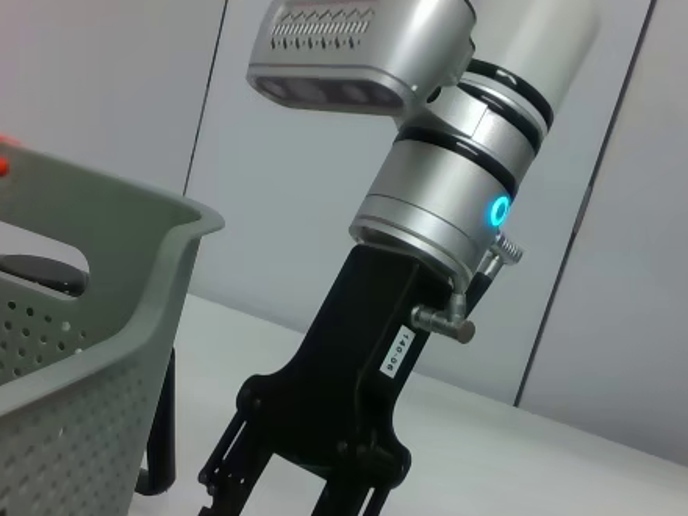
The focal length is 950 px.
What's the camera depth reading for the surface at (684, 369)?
90cm.
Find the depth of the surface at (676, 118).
87cm.
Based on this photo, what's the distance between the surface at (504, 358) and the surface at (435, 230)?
58cm.
